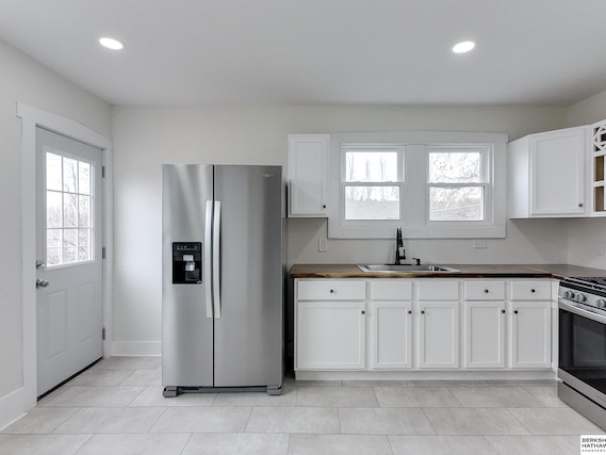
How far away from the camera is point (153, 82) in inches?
114

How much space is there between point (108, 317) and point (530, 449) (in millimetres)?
3591

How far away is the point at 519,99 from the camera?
10.3 feet

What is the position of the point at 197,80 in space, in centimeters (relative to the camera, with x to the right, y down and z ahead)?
(-86, -120, 285)

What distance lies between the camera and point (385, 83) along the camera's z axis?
2.82 metres

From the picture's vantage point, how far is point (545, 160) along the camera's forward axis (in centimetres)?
290

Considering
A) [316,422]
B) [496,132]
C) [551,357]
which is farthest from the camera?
[496,132]

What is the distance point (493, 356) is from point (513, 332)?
0.83 ft

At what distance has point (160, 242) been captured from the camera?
3.49 meters

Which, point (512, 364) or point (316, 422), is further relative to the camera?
point (512, 364)

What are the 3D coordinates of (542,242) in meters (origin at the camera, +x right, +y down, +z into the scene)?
(2.38, 0.15, 3.32)

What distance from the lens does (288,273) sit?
328cm

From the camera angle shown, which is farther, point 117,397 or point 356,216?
point 356,216

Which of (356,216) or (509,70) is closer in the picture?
(509,70)

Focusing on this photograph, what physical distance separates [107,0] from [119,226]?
2166 millimetres

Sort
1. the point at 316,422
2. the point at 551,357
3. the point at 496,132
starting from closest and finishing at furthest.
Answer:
the point at 316,422
the point at 551,357
the point at 496,132

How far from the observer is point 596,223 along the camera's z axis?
2.99m

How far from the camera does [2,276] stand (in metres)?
2.31

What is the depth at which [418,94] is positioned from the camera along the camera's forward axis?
304cm

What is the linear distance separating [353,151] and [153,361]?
282 cm

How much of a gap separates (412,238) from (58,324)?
3.18 meters

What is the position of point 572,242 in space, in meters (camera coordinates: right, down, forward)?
(2.64, 0.15, 3.26)

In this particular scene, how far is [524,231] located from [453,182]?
0.85 m
